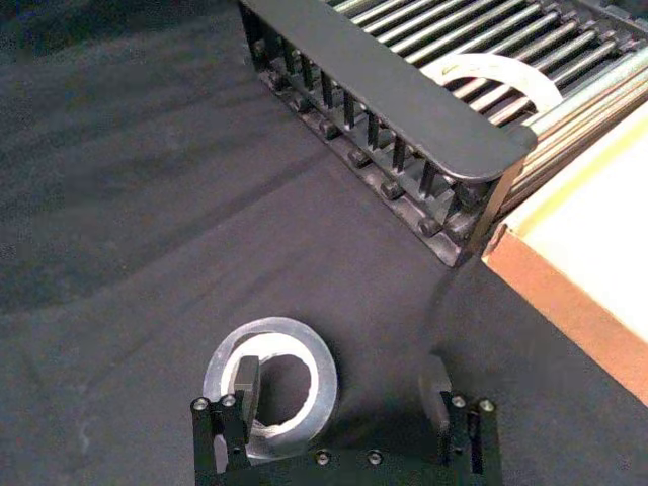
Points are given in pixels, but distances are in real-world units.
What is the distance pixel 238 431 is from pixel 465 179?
4.80 inches

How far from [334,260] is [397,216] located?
0.152 feet

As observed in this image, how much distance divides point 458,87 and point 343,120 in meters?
0.091

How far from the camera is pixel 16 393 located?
20.4 cm

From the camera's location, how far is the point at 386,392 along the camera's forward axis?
0.187 metres

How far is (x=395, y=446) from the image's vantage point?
0.176 m

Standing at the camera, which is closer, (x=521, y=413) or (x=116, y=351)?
(x=521, y=413)

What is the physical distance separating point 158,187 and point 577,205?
0.258 metres

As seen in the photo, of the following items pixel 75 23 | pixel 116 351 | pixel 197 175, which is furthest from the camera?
pixel 75 23

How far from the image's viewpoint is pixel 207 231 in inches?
9.56

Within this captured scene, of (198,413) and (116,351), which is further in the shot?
(116,351)

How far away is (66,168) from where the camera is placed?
0.281 m

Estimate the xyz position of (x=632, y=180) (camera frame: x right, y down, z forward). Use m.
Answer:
(0.178, -0.040, 0.230)

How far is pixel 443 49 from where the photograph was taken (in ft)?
0.964

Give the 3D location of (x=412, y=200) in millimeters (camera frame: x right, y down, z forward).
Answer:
(50, -28, 232)

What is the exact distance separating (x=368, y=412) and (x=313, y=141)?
0.573 ft

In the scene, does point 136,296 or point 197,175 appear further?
point 197,175

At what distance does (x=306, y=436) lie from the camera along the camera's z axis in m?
0.161

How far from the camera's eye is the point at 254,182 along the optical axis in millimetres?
258

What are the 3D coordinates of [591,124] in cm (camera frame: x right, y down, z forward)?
(12.9, -6.1, 19.3)

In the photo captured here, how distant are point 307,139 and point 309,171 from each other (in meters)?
0.029

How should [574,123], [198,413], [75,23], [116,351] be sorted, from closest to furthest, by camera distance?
[198,413], [574,123], [116,351], [75,23]

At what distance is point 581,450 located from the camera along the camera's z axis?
16.9cm
